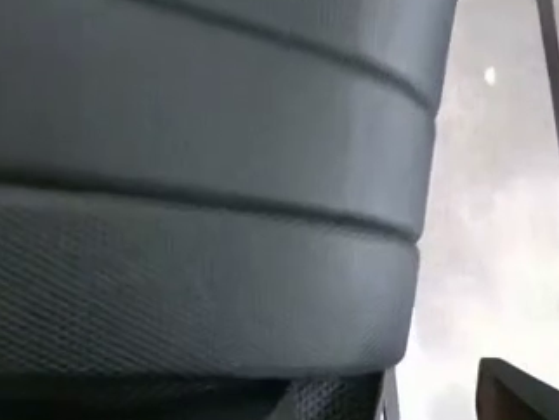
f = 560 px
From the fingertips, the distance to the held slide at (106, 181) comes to 0.063 metres.
